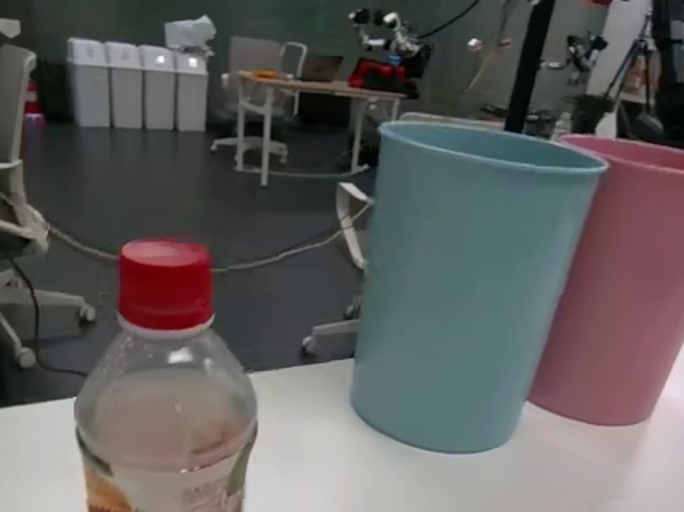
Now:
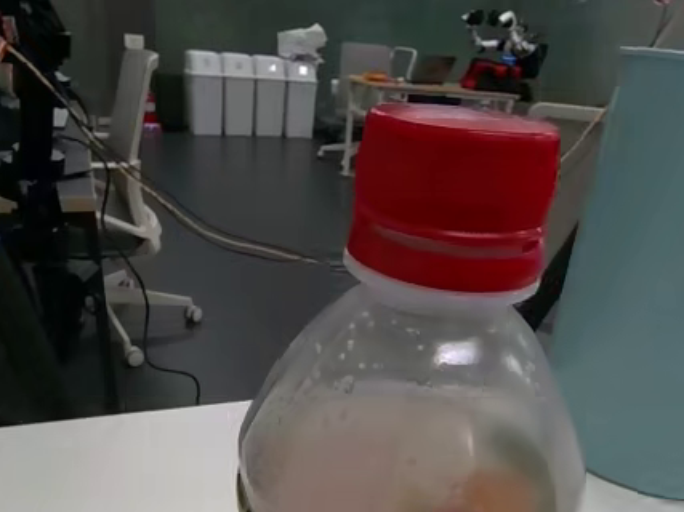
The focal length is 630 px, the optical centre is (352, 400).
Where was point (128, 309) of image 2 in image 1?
[17, 310]
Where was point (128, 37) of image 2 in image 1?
[3, 22]
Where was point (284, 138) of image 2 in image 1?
[176, 131]
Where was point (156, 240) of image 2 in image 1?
[43, 240]
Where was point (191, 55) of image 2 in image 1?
[73, 43]
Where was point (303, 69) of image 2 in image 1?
[193, 61]
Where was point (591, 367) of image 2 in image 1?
[377, 356]
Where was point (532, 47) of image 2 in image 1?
[416, 48]
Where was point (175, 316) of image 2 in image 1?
[67, 316]
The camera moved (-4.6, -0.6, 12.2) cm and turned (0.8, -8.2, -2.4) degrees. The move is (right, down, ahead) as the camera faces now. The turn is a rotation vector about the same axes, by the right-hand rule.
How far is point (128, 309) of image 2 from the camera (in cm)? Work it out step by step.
In image 1: (17, 310)
Lens distortion: small
With the camera's turn undone = (17, 310) rotated by (-0.8, 8.2, 2.4) degrees = (129, 313)
Shift in y = 313 - 309 = 4 px, too small to triangulate
Depth ≈ 235.4 cm
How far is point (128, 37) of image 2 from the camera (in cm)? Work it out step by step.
In image 1: (3, 22)
Lens distortion: small
With the camera's turn undone = (3, 22) rotated by (-0.8, 8.2, 2.4) degrees = (129, 46)
Shift in y = 46 - 37 = 9 px, too small to triangulate
Depth ≈ 541.4 cm
